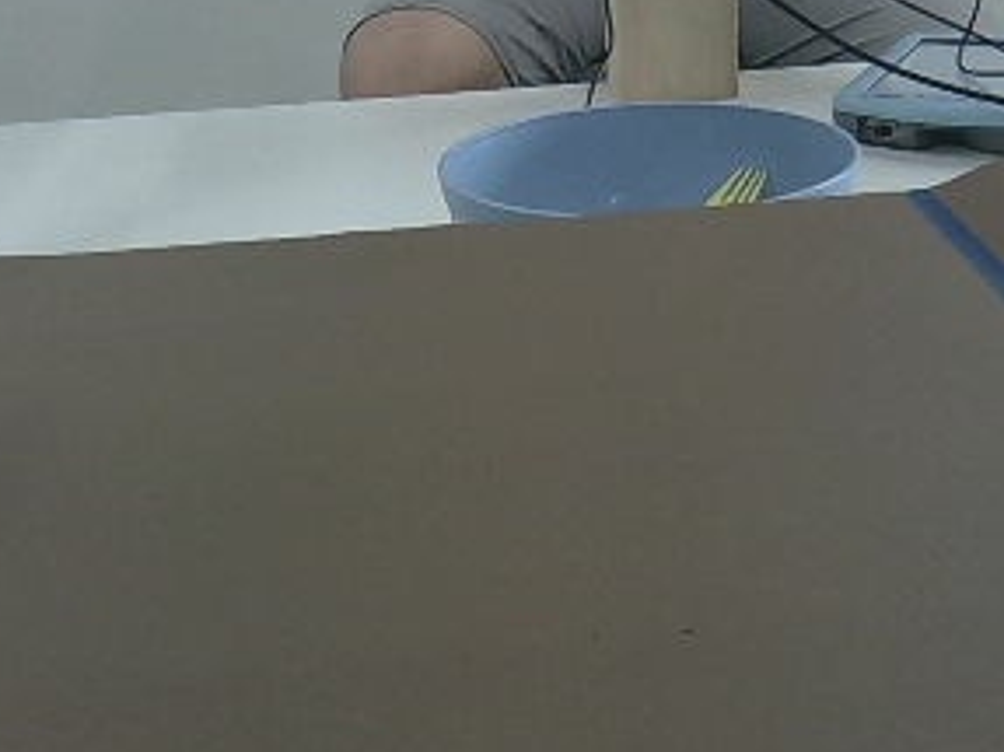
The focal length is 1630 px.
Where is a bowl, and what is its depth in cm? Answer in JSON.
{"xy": [634, 155], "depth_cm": 84.1}
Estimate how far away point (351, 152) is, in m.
1.153
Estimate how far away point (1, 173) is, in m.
1.155
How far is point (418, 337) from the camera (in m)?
0.549
